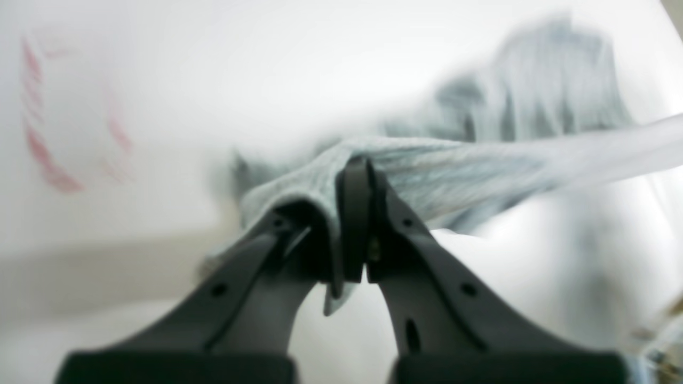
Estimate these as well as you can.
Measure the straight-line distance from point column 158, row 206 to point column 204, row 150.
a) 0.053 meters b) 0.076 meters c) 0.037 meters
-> b
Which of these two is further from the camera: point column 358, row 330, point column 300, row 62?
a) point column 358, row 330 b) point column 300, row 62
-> b
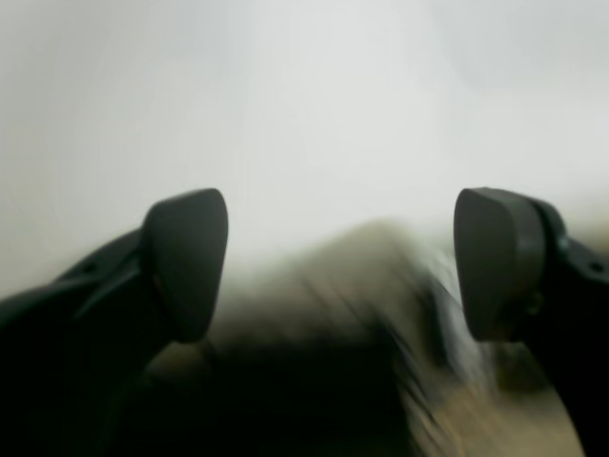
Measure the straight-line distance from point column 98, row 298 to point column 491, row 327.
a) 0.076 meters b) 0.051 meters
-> a
